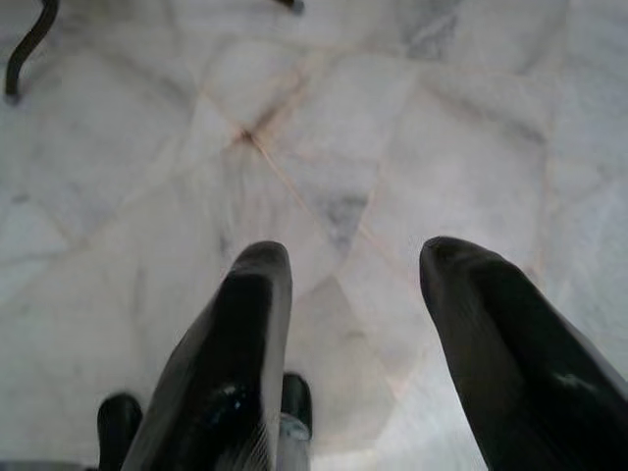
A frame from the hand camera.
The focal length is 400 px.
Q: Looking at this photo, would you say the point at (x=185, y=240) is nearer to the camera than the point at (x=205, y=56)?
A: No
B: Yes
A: B: Yes
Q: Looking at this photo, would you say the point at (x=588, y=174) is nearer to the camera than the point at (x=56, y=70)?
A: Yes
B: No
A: A: Yes
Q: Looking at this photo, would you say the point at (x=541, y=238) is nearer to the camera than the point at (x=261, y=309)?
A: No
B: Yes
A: A: No
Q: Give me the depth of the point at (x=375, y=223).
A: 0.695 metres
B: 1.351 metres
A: A: 0.695 metres
